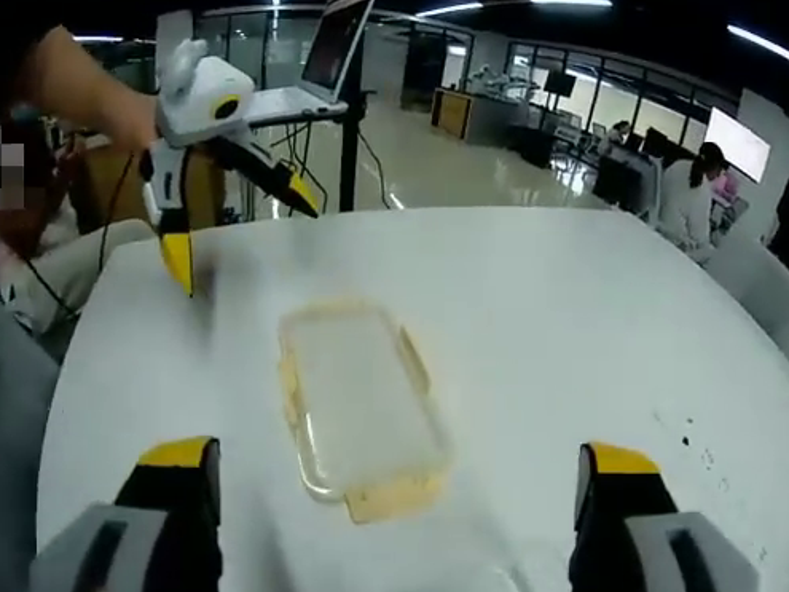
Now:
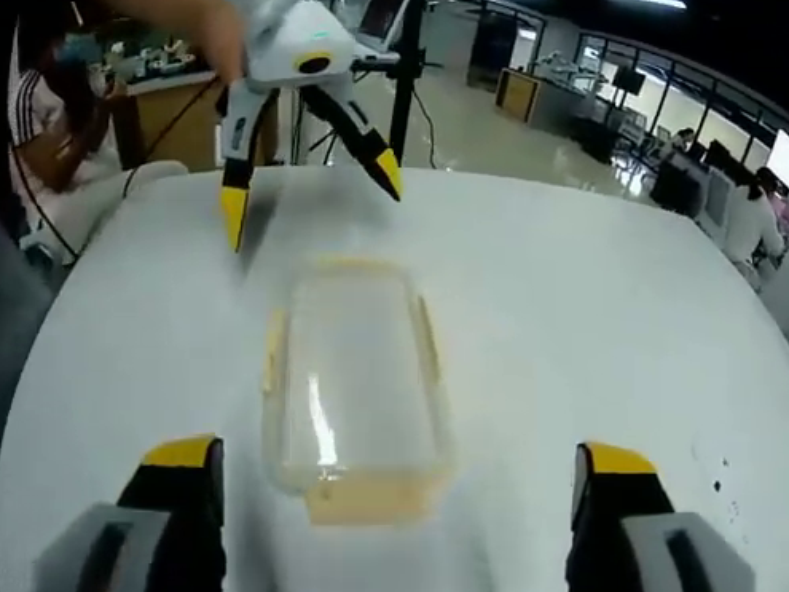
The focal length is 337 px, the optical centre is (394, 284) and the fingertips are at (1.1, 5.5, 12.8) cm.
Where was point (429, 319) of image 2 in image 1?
[413, 345]
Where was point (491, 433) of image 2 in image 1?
[480, 426]
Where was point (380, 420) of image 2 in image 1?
[385, 431]
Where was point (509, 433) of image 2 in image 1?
[495, 424]
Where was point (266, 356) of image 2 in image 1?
[285, 394]
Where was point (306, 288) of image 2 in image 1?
[296, 334]
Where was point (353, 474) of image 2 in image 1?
[373, 477]
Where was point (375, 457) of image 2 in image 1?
[386, 461]
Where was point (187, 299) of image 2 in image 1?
[189, 356]
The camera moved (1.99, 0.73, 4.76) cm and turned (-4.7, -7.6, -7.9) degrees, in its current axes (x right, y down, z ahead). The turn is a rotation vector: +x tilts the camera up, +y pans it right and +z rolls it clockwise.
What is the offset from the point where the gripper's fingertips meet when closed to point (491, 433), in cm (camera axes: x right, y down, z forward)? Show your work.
In image 1: (480, 426)
Lens distortion: too large to triangulate
Estimated depth ≈ 19.3 cm
Right of the camera ≈ 6.2 cm
Down from the camera ≈ 9.5 cm
Offset = (right, down, depth) − fingertips = (6.2, 9.5, 19.3) − (1.1, 5.5, 12.8) = (5.1, 4.0, 6.5) cm
If I closed now, would that point be between the fingertips? no
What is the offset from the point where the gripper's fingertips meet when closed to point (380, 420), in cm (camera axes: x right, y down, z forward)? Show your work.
In image 1: (385, 431)
Lens distortion: small
With the camera's turn undone = (385, 431) rotated by (4.7, 7.6, 7.9) degrees = (412, 400)
Parallax in x = 412 − 380 = 32 px
Pixels from centre = 412 − 394 = 18 px
Depth = (focal length × move right − pixels from centre × move ahead) / parallax = (337 × 1.99 − 18 × 4.76) / 32 = (670.63 − 85.68) / 32 = 584.95 / 32 = 18.3 cm
Right of the camera ≈ -0.8 cm
Down from the camera ≈ 7.9 cm
Offset = (right, down, depth) − fingertips = (-0.8, 7.9, 18.3) − (1.1, 5.5, 12.8) = (-1.9, 2.4, 5.5) cm
If I closed now, would that point be between the fingertips? no
